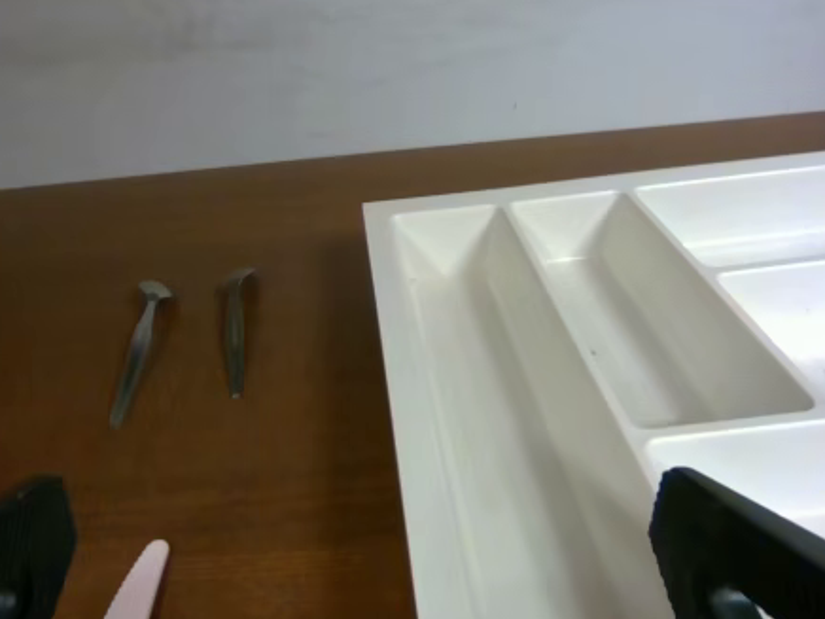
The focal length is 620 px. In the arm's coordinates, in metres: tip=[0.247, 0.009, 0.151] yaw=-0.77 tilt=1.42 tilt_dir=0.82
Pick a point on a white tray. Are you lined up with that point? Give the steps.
White tray: at (702, 317)
Spot straight below the gripper: below the picture
Offset right in the picture ≈ 0.164 m
Offset up in the picture ≈ 0.198 m
Picture right, in the arm's axes = (cos(yaw), sin(yaw)) = (cos(-0.77), sin(-0.77)) = (0.718, -0.696)
Picture up, in the arm's axes = (-sin(yaw), cos(yaw)) = (0.696, 0.718)
Move = offset right * picture right + offset up * picture up = 0.164 * (0.718, -0.696) + 0.198 * (0.696, 0.718) = (0.256, 0.028) m
Goal = tip + move = (0.247, 0.009) + (0.256, 0.028) = (0.503, 0.037) m
Distance to move = sqrt(0.256^2 + 0.028^2) = 0.258 m
Lined up (within 0.02 m)? 0.258 >= 0.02, so no
